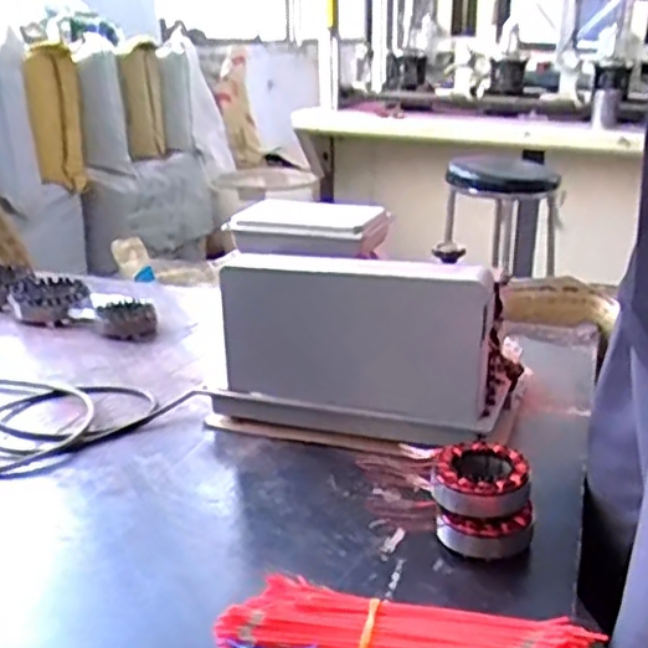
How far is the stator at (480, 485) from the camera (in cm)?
70.4
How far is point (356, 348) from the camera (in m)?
0.830
